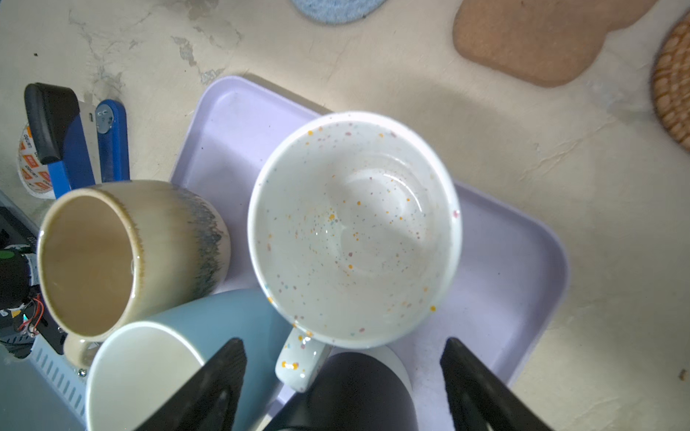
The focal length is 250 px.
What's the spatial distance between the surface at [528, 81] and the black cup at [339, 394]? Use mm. 213
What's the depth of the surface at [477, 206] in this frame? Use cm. 17.4
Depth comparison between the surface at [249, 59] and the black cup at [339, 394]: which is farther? surface at [249, 59]
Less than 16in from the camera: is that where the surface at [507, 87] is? Yes.
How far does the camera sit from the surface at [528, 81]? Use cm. 16.8
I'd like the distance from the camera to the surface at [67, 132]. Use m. 0.219
